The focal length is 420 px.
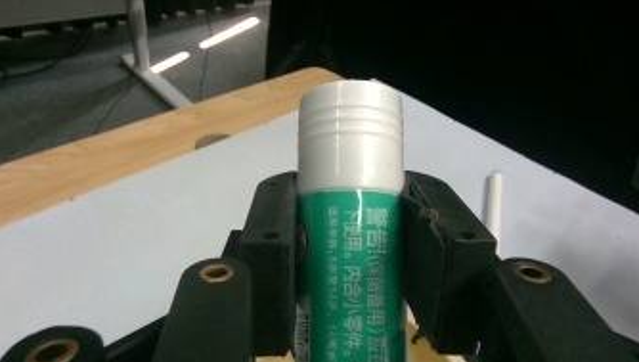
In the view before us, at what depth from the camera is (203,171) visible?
363mm

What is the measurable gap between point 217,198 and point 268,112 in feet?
0.614

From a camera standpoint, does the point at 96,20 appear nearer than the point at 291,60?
No

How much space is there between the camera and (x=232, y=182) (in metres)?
0.359

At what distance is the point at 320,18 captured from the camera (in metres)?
1.269

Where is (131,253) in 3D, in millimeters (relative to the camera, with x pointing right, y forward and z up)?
(-131, 282, -50)

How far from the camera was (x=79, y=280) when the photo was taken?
0.849 ft

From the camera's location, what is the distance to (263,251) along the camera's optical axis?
74mm

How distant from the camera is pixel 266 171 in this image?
0.378 m

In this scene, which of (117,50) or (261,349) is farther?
(117,50)

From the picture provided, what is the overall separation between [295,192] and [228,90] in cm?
173.9

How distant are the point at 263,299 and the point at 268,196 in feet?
0.086

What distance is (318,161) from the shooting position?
96mm

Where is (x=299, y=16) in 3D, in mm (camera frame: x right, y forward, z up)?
(-66, 1349, 528)

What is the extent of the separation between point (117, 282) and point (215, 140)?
0.204 metres

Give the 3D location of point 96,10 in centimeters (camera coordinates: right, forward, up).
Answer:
(-81.6, 151.2, 62.2)

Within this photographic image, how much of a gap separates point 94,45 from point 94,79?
12.54 inches

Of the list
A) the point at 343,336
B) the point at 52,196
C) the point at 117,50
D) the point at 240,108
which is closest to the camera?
the point at 343,336

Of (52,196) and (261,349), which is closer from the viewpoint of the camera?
(261,349)

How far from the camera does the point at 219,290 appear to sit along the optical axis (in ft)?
0.218

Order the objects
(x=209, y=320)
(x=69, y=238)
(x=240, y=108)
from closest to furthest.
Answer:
1. (x=209, y=320)
2. (x=69, y=238)
3. (x=240, y=108)

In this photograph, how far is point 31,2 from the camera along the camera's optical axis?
4.434 ft

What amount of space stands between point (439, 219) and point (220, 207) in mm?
270
